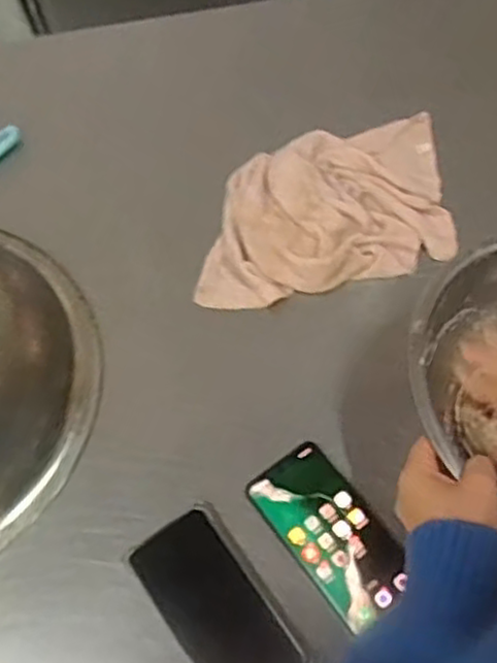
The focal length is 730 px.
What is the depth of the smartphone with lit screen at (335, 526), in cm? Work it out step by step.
Edge pixels: (278, 460), (390, 607)
Actual span ≈ 15.7 cm
Apparent span = √((390 - 278)² + (607 - 460)²) = 185 px
Distance from the camera = focal length × actual span / apparent span = 730 × 15.7 / 185 = 62.0 cm
